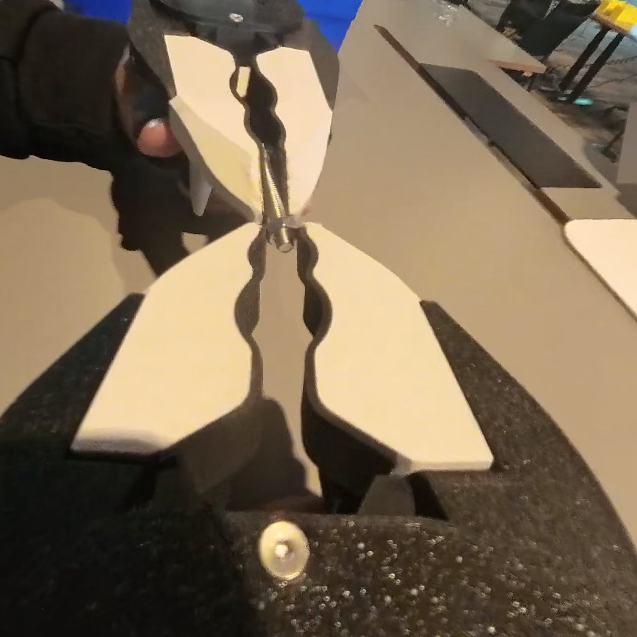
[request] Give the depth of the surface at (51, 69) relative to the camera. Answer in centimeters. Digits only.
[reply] 21.2
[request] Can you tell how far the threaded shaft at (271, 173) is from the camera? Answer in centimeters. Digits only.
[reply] 14.0
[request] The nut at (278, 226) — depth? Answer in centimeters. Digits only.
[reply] 13.1
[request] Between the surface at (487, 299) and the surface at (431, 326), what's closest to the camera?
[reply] surface at (431, 326)
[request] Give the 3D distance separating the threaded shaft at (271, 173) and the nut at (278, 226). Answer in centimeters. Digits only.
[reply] 2.3
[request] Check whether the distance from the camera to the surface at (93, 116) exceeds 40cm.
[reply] No
